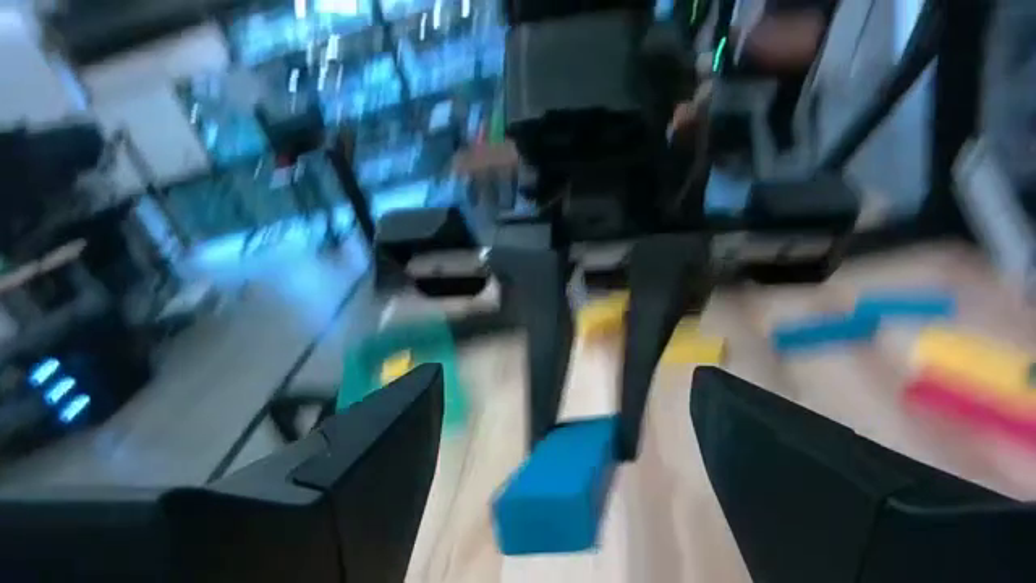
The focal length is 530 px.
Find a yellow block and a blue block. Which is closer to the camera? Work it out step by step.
Yellow block: at (983, 361), depth ≈ 40.5 cm
Blue block: at (547, 504), depth ≈ 12.2 cm
Comparison: 12.2 < 40.5
Closer: blue block
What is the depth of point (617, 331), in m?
0.621
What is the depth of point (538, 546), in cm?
12.4
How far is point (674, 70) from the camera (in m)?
0.159
